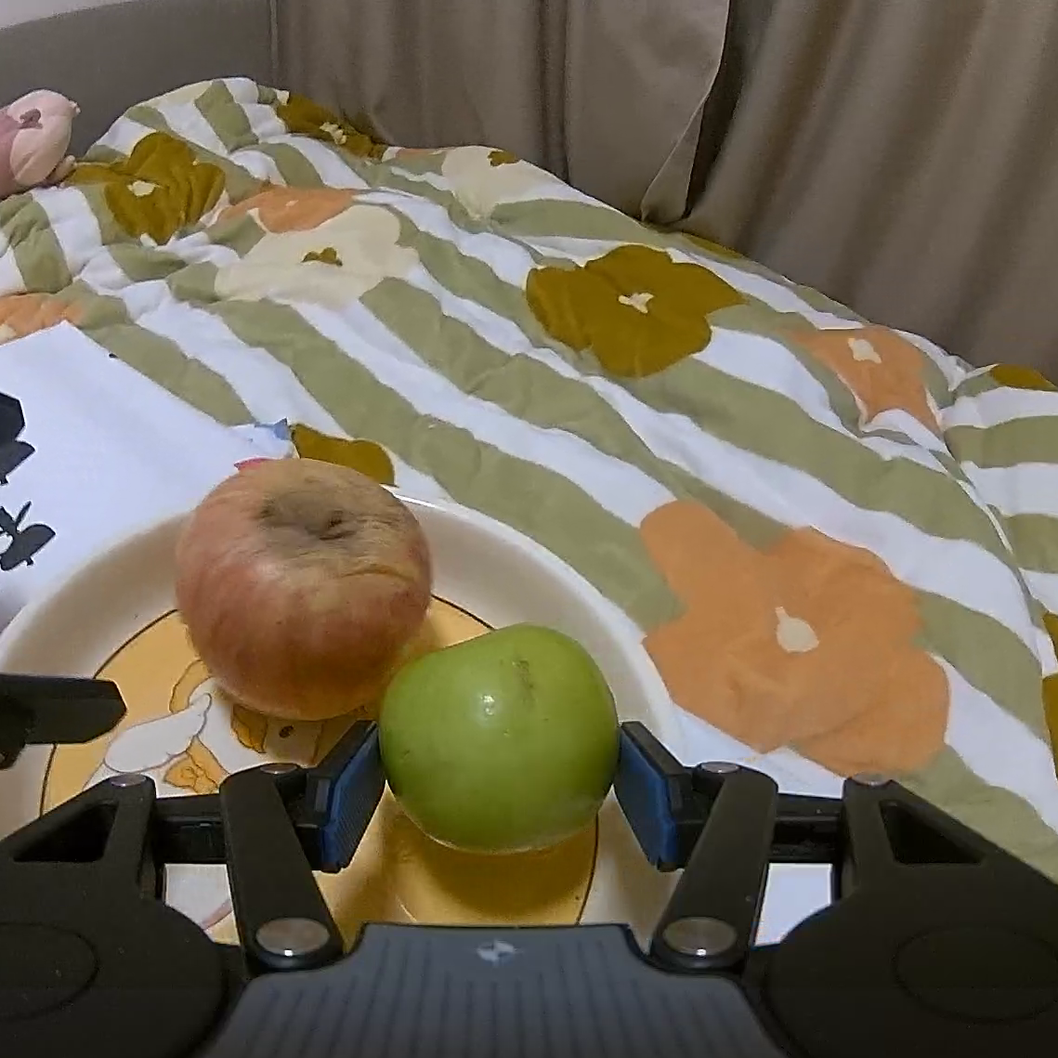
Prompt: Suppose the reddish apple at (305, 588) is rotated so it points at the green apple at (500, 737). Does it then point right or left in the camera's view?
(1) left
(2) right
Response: 2

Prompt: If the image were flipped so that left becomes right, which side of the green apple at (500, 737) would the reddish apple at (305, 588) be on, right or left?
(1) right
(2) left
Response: 1

